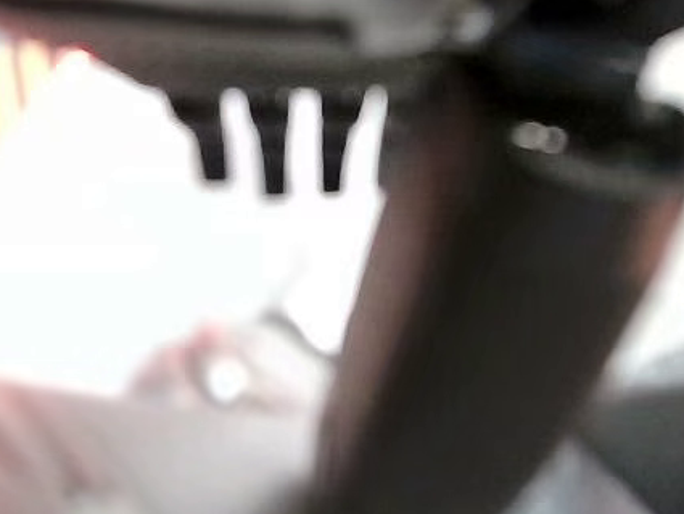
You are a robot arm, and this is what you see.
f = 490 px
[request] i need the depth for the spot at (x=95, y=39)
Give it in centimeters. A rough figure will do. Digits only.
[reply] 5
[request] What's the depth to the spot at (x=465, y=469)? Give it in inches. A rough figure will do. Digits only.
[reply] 3
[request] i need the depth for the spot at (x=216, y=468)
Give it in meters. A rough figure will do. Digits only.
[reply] 0.14
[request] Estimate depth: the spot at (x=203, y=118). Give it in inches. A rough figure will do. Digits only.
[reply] 5
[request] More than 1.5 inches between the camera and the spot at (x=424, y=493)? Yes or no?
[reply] Yes
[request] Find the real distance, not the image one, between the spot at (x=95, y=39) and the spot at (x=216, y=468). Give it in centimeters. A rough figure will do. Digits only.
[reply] 13
